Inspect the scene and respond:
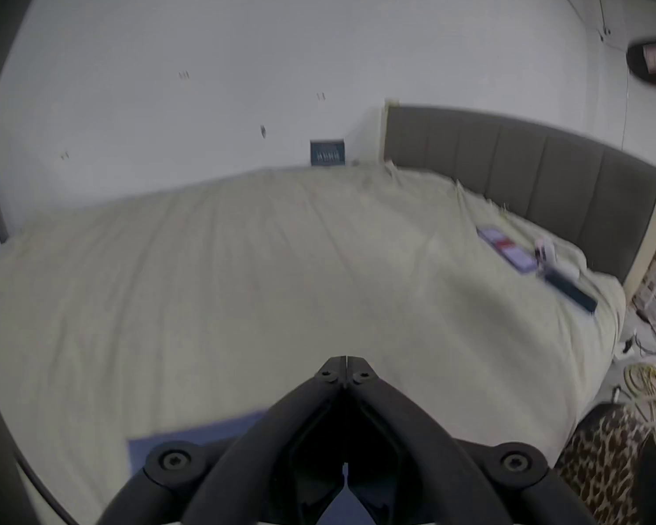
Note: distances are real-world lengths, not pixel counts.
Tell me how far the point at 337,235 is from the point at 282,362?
30.4 cm

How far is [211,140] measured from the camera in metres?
0.908

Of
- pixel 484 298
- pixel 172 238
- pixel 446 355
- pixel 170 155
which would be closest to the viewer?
pixel 446 355

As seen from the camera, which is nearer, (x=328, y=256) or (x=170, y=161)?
(x=328, y=256)

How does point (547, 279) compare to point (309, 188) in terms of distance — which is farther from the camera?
point (309, 188)

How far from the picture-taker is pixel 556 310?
1.012ft

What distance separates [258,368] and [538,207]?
71.3 centimetres

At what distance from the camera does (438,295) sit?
364 millimetres

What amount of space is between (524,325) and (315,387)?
0.376 m

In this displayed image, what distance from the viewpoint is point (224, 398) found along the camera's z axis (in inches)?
8.90

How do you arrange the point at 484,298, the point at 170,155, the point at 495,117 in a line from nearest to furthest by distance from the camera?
the point at 484,298 < the point at 495,117 < the point at 170,155

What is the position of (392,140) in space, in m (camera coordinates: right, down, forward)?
(0.296, -0.567, 1.040)

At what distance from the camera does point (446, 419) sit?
0.681 ft

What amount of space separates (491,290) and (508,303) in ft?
0.129

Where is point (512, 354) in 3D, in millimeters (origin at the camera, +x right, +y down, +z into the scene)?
(245, 129, 260)

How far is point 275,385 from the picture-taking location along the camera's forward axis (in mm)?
246

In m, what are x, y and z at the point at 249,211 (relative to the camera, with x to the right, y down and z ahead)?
(-0.204, -0.129, 0.613)

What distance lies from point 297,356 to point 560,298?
47.7 centimetres

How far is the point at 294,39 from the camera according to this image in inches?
30.84

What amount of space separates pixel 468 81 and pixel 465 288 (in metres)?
1.590

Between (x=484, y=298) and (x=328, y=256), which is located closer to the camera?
(x=484, y=298)

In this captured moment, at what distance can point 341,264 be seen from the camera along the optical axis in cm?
42.9

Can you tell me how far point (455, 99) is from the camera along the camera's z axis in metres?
1.203
